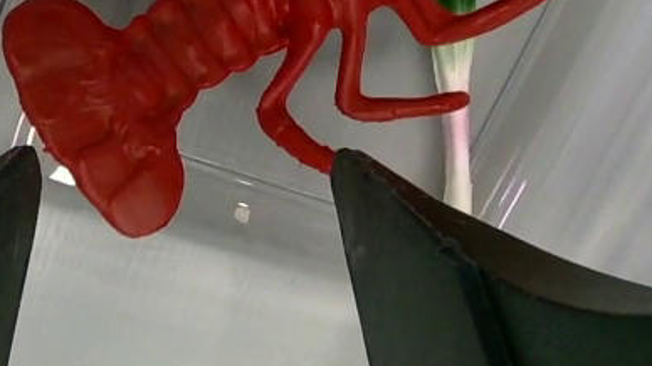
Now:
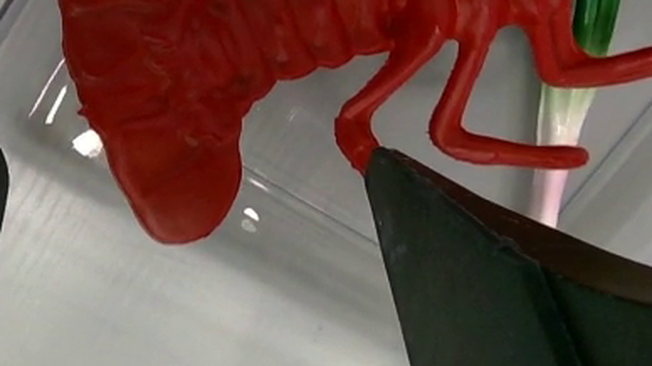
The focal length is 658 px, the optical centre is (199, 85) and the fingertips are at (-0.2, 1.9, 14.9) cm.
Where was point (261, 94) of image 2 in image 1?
[188, 104]
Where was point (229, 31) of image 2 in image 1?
[150, 61]
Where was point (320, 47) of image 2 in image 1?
[229, 57]
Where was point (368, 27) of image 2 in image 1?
[265, 32]
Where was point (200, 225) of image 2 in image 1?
[159, 218]
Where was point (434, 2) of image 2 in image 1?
[310, 3]
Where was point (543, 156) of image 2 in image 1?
[432, 105]
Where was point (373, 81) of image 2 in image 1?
[279, 74]
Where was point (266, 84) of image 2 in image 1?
[190, 95]
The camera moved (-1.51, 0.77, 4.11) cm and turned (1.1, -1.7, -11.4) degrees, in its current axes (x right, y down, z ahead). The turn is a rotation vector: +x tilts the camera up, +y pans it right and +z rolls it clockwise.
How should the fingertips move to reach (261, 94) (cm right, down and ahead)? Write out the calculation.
Match in image 1: (188, 104)
Lens distortion: small
Without the rotation = (188, 104) rotated by (-1.1, 1.7, 11.4) degrees = (203, 116)
Shift in x = 203 − 261 = -58 px
Pixels from centre = 203 − 199 = 4 px
Depth = (focal length × move right − pixels from centre × move ahead) ÷ shift = (658 × (-1.51) − 4 × 4.11) ÷ (-58) = (-993.58 − 16.44) ÷ (-58) = -1010.02 ÷ (-58) = 17.4 cm
Right of the camera = (x − centre x) × depth ÷ focal length = (261 − 199) × 17.4 ÷ 658 = 1.6 cm
Down from the camera = (y − centre y) × depth ÷ focal length = (94 − 85) × 17.4 ÷ 658 = 0.2 cm
Offset = (right, down, depth) − fingertips = (1.6, 0.2, 17.4) − (-0.2, 1.9, 14.9) = (1.8, -1.7, 2.5) cm
Between the fingers? no
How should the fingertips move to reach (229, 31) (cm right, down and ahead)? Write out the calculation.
Match in image 1: (150, 61)
Lens distortion: small
Without the rotation = (150, 61) rotated by (-1.1, 1.7, 11.4) degrees = (174, 66)
Shift in x = 174 − 229 = -55 px
Pixels from centre = 174 − 199 = -25 px
Depth = (focal length × move right − pixels from centre × move ahead) ÷ shift = (658 × (-1.51) − (-25) × 4.11) ÷ (-55) = (-993.58 − (-102.75)) ÷ (-55) = -890.83 ÷ (-55) = 16.2 cm
Right of the camera = (x − centre x) × depth ÷ focal length = (229 − 199) × 16.2 ÷ 658 = 0.7 cm
Down from the camera = (y − centre y) × depth ÷ focal length = (31 − 85) × 16.2 ÷ 658 = -1.3 cm
Offset = (right, down, depth) − fingertips = (0.7, -1.3, 16.2) − (-0.2, 1.9, 14.9) = (0.9, -3.2, 1.3) cm
Between the fingers? no
